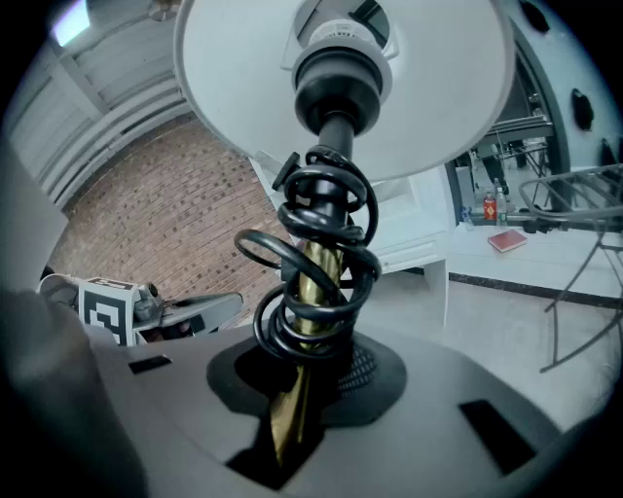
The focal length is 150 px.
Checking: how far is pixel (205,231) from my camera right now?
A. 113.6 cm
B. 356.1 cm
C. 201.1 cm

A.

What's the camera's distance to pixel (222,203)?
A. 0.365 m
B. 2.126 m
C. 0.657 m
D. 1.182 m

D.

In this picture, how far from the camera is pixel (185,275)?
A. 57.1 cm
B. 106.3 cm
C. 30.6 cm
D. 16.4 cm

B.

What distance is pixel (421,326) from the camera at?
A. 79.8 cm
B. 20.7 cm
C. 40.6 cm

A.

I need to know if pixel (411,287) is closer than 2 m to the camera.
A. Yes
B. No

A.

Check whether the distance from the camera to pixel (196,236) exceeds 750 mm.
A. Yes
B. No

A.

